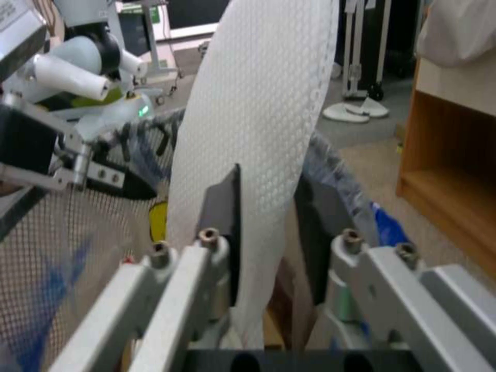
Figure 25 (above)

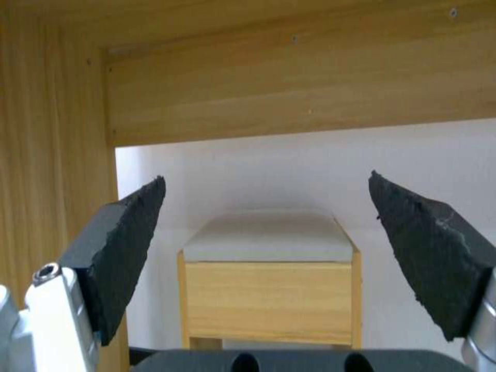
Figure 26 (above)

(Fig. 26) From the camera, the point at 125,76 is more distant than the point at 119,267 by 61.4 cm.
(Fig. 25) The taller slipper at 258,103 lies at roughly 12.9 cm from the camera.
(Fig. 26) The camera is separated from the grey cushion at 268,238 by 48.7 cm.
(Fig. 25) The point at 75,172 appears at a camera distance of 19.4 cm.
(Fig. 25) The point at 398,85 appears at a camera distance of 180.5 cm.
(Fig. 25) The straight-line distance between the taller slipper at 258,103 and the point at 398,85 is 205.9 cm.
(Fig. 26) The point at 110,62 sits 69.8 cm from the camera.
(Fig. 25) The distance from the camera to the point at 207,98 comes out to 15.5 cm.
